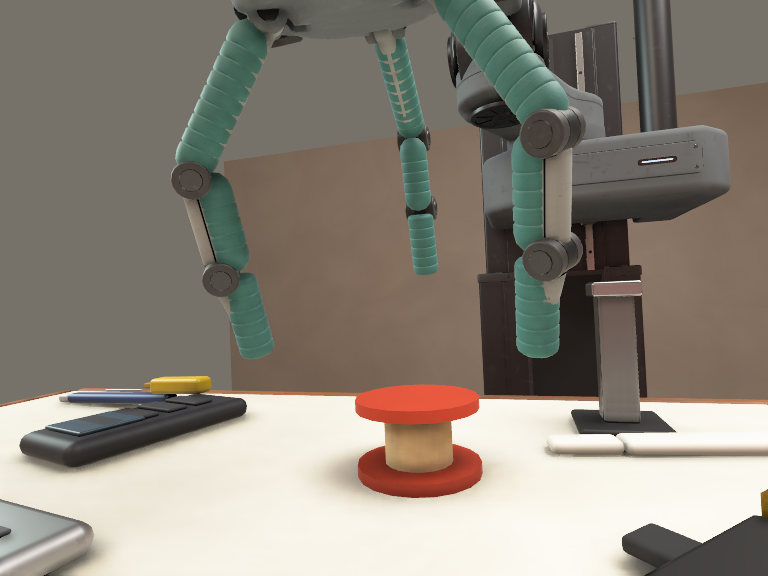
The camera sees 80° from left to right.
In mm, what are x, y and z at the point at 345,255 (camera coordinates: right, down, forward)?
(-213, -179, 2547)

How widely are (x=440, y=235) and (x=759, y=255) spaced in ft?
4.594

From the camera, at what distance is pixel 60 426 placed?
0.301 meters

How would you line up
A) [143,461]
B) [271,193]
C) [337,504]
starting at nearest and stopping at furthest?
1. [337,504]
2. [143,461]
3. [271,193]

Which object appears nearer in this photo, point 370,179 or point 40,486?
point 40,486

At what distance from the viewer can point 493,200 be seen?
24.93 inches

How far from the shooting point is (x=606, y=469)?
0.782 ft

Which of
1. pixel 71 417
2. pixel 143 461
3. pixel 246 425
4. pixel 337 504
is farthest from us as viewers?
pixel 71 417

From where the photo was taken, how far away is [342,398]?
43.9 cm

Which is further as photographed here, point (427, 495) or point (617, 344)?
point (617, 344)

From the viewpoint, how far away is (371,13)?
0.580ft

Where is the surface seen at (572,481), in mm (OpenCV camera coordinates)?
(92, 94, 225)

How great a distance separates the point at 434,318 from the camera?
2.403 m

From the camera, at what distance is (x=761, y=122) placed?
2.006 m

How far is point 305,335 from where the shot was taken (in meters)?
2.611

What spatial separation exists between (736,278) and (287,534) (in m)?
2.434

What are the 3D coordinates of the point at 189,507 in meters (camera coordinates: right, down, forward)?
(-0.090, 0.102, 0.214)

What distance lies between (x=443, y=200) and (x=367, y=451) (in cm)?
220.8

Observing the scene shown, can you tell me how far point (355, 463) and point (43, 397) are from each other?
1.473 ft

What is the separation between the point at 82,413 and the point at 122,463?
185 millimetres

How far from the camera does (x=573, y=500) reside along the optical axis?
20.5 centimetres

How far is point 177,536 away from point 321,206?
2.482 metres

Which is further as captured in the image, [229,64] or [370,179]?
[370,179]
